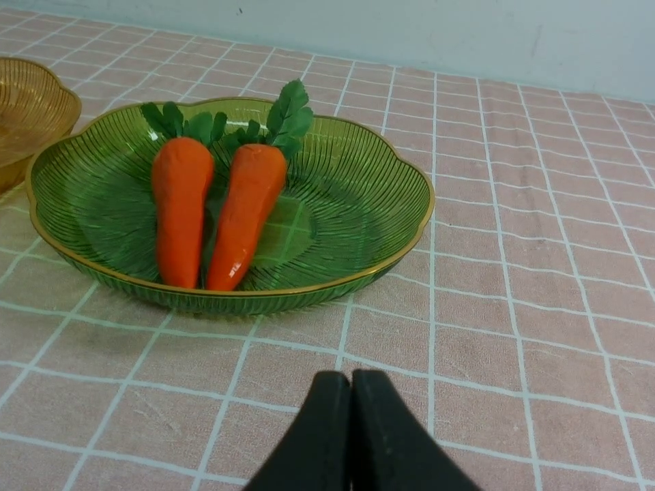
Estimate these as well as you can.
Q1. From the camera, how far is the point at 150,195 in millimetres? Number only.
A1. 434

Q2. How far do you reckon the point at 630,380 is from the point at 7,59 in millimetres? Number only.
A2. 508

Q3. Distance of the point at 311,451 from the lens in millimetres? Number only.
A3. 85

